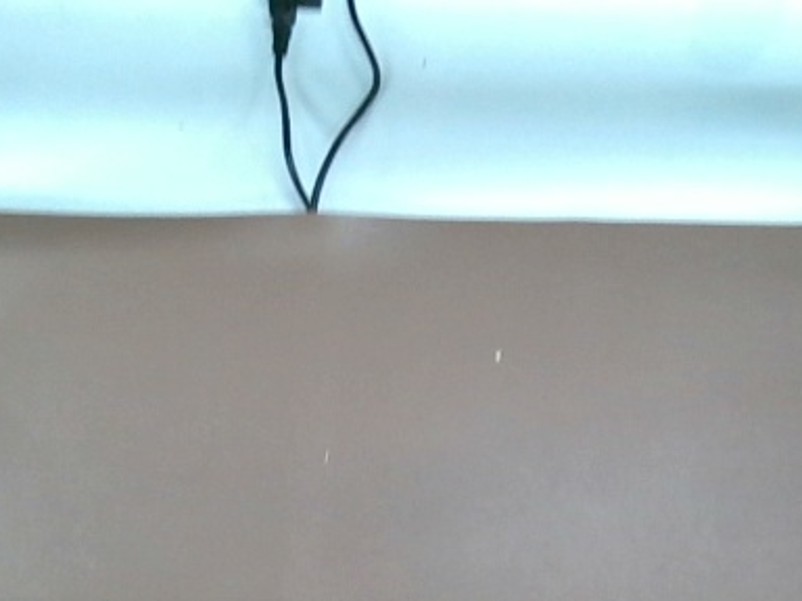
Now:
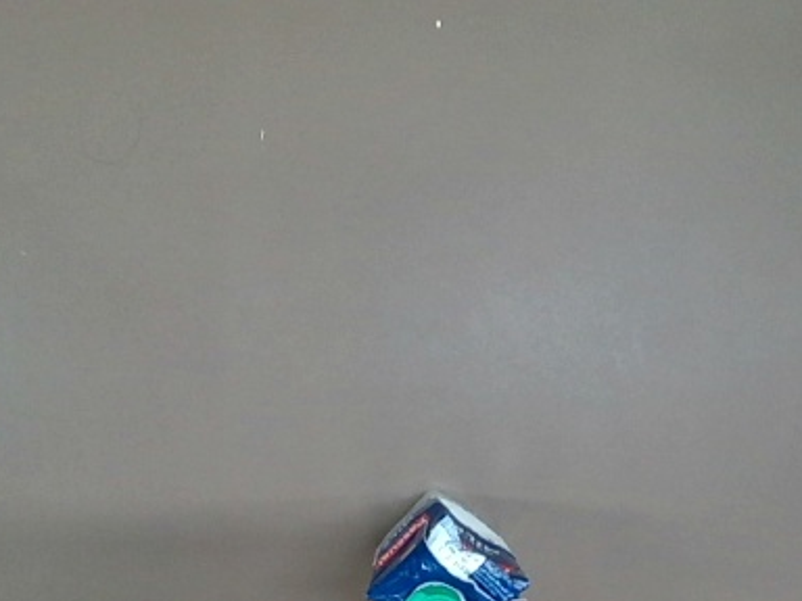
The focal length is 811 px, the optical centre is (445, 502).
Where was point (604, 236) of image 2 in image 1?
[662, 555]
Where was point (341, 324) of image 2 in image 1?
out of view
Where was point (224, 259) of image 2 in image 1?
[283, 573]
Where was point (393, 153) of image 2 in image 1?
[452, 474]
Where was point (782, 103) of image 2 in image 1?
out of view
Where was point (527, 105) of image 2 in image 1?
[583, 429]
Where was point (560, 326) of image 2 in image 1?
out of view
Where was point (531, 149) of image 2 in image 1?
[587, 470]
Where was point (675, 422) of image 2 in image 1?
out of view
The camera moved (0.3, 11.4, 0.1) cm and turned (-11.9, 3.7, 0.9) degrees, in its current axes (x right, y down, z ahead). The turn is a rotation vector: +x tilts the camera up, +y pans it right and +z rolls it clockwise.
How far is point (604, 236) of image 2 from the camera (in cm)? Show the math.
Same point in image 1: (662, 555)
Lens distortion: small
Without the rotation = (662, 555) rotated by (11.9, -3.7, -0.9) degrees = (608, 383)
Shift in y = 383 − 236 = 147 px
Pixels from centre = 383 − 502 = -119 px
Depth = (focal length × move down − pixels from centre × move ahead) ÷ shift = (811 × 11.4 − (-119) × 0.1) ÷ 147 = (9245.4 − (-11.9)) ÷ 147 = 9257.3 ÷ 147 = 63.0 cm
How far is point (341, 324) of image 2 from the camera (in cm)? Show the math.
Same point in image 1: out of view, so can't triangulate
Depth by eye ≈ 62.4 cm
